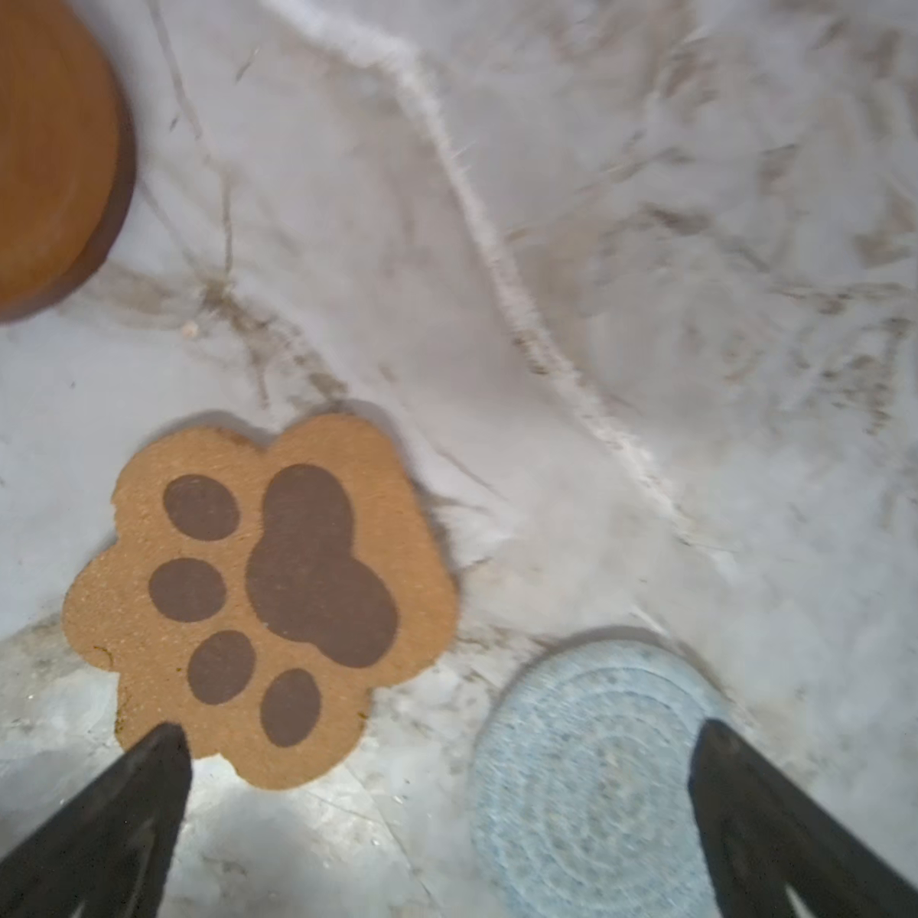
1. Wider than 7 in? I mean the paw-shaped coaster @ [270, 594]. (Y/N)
N
